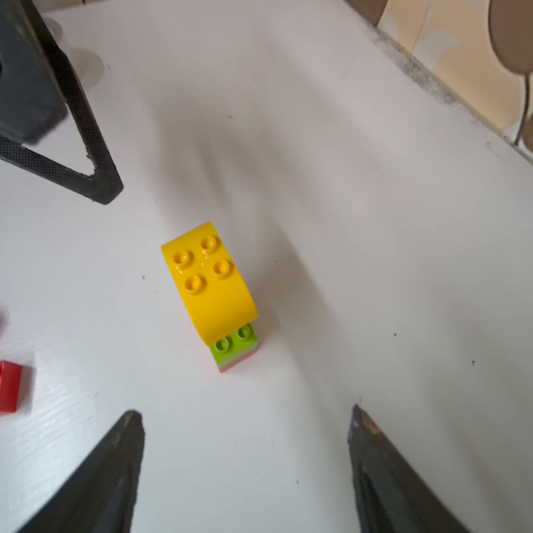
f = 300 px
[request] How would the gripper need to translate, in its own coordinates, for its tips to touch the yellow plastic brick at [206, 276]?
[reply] In the tool frame, the yellow plastic brick at [206, 276] is offset from the fingertips by 20 millimeters left, 9 millimeters up and 80 millimeters forward.
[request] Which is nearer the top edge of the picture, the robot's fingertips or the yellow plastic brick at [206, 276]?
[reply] The yellow plastic brick at [206, 276] is closer to the top edge than the robot's fingertips.
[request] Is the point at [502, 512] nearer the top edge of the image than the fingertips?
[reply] No.
